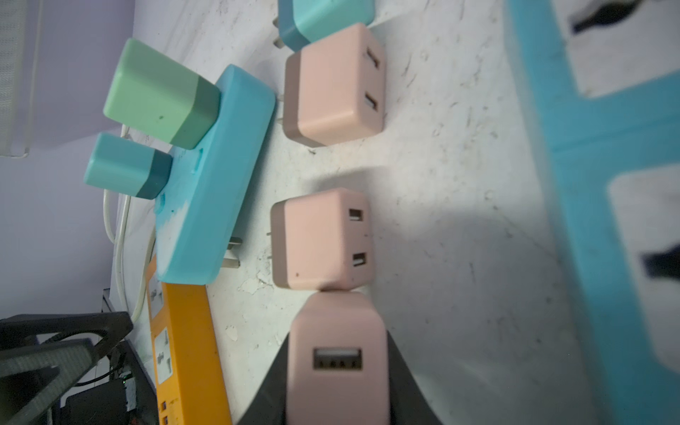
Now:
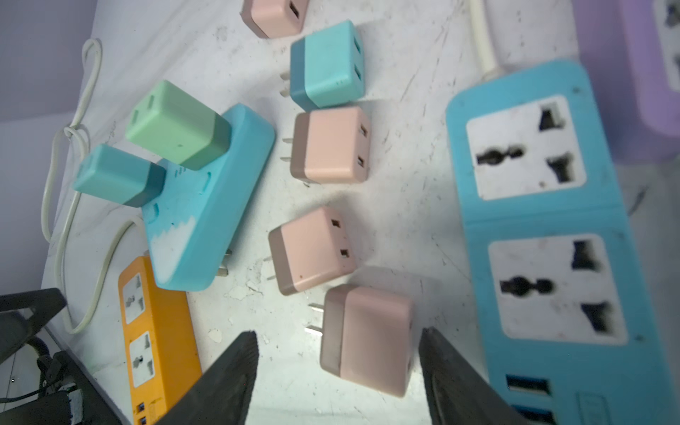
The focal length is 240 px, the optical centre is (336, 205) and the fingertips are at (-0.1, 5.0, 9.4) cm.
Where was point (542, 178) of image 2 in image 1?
out of view
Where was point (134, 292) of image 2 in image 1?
[156, 286]
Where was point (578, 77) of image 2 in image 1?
out of view
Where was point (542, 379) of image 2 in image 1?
out of view
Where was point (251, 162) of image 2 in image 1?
[247, 132]
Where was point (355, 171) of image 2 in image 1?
[361, 114]
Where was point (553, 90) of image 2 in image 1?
out of view
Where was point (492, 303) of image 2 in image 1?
[623, 295]
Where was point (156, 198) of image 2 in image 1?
[164, 187]
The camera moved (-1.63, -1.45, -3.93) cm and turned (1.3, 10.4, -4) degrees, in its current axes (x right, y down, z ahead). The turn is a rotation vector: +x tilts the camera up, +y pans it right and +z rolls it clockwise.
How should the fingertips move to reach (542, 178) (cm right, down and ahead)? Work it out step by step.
Same point in image 1: out of view, so can't triangulate
Estimated depth ≈ 9.1 cm
Right of the camera = (x - centre x) × depth / focal length = (542 - 336) × 9.1 / 240 = 7.8 cm
Down from the camera = (y - centre y) × depth / focal length = (178 - 205) × 9.1 / 240 = -1.0 cm
From the fingertips = (right, down, depth) - fingertips = (7.8, -1.0, 9.1) - (-0.1, 5.0, 9.4) = (7.9, -6.0, -0.3) cm
Between the fingers? no
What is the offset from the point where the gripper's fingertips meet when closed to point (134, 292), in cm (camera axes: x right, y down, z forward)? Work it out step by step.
Same point in image 1: (156, 286)
Lens distortion: small
Corrected for the turn = (156, 286) rotated by (-1.3, -10.4, 4) degrees = (67, 291)
Parallax in x = 67 - 134 = -67 px
Pixels from centre = 67 - 336 = -269 px
Depth = (focal length × move right - pixels from centre × move ahead) / parallax = (240 × (-1.63) - (-269) × (-3.93)) / (-67) = (-391.2 - 1057.17) / (-67) = -1448.37 / (-67) = 21.6 cm
Right of the camera ≈ -18.2 cm
Down from the camera ≈ 7.4 cm
From the fingertips = (right, down, depth) - fingertips = (-18.2, 7.4, 21.6) - (-0.1, 5.0, 9.4) = (-18.1, 2.4, 12.2) cm
Between the fingers? no
